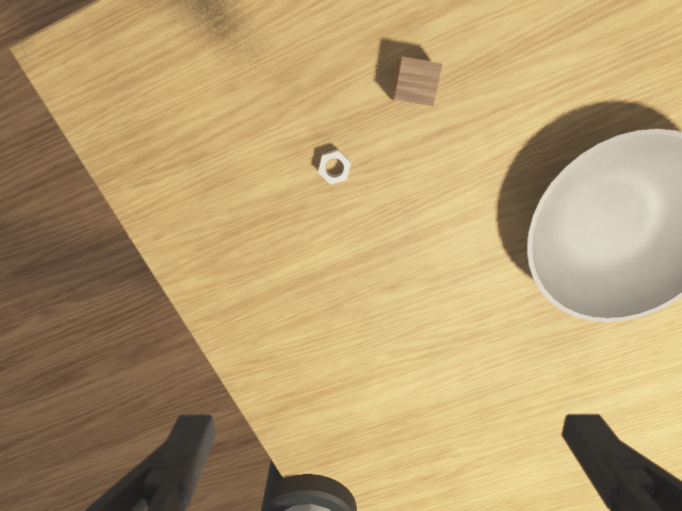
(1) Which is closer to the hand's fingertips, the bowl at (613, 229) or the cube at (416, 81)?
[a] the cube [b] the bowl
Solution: [a] the cube
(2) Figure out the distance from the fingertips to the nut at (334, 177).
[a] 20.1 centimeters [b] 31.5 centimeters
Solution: [a] 20.1 centimeters
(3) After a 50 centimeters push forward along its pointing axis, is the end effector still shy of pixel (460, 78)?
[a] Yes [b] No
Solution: [b] No
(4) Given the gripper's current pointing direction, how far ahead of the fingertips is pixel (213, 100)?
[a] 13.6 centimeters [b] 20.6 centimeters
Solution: [b] 20.6 centimeters
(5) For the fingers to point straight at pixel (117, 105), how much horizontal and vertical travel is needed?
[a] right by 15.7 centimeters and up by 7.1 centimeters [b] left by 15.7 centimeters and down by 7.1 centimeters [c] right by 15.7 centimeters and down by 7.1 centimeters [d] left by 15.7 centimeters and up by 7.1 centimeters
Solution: [d] left by 15.7 centimeters and up by 7.1 centimeters
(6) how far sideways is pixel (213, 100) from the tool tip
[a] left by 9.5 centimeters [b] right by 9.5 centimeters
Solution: [a] left by 9.5 centimeters
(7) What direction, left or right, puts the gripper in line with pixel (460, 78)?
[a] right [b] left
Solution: [a] right
